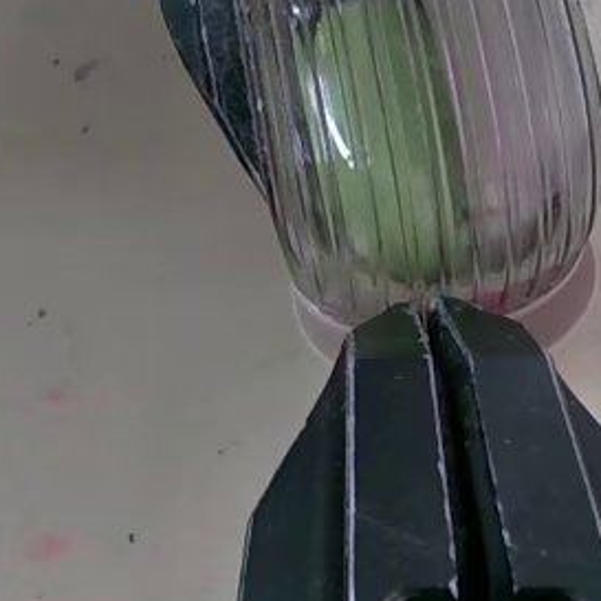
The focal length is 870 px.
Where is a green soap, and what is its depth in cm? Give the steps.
Location: (373, 115)
Edges: (313, 154), (456, 127)
Apparent size = √((456 − 313)² + (154 − 127)²) = 146 px
True size ≈ 1.9 cm
Distance = focal length × true size ÷ apparent size = 870 × 1.9 ÷ 146 = 11.3 cm
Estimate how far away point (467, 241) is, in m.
0.11
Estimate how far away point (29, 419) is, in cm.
19.9
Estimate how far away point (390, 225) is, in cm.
11.2
